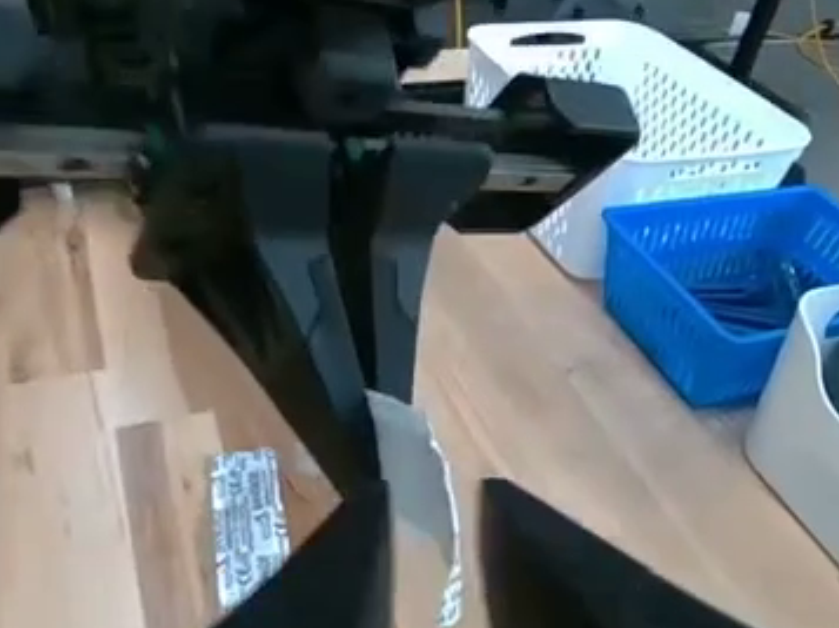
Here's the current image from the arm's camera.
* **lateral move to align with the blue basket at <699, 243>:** 0.179m to the right
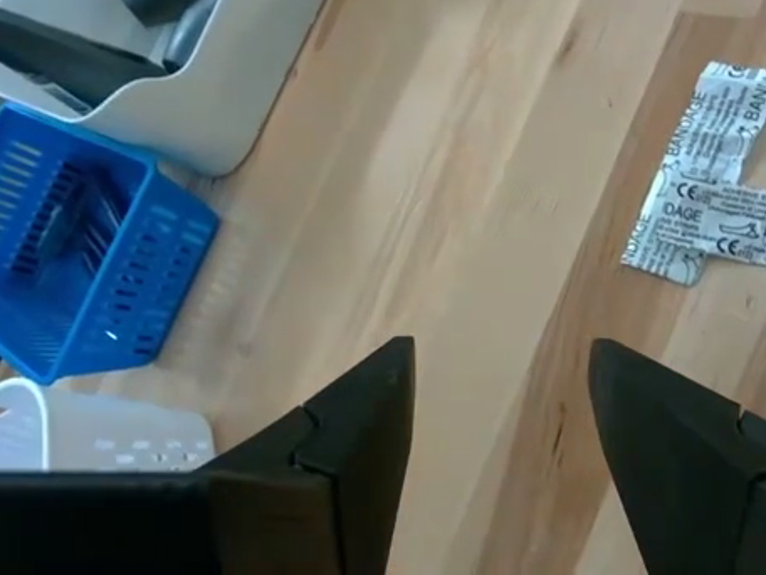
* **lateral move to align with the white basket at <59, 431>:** 0.147m to the left
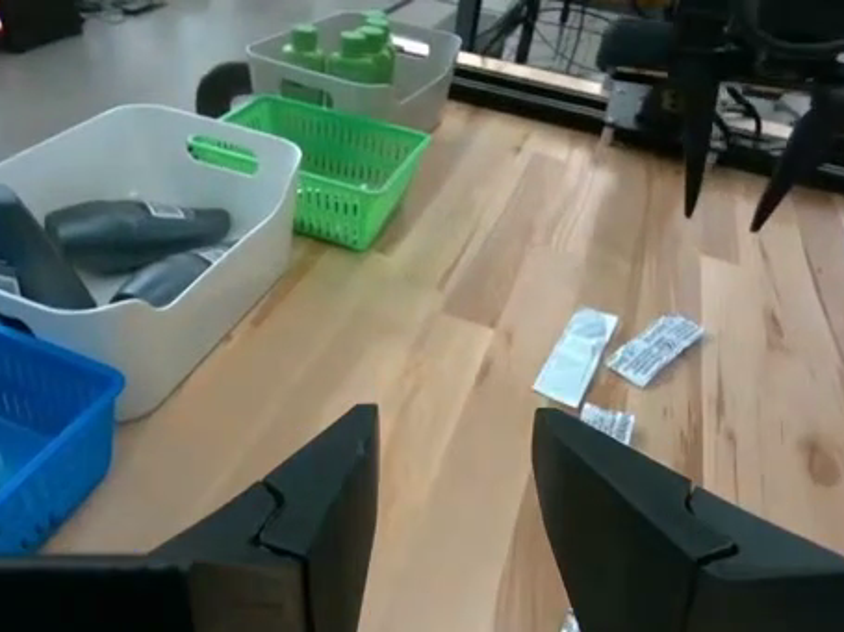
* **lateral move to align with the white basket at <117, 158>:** 0.204m to the left
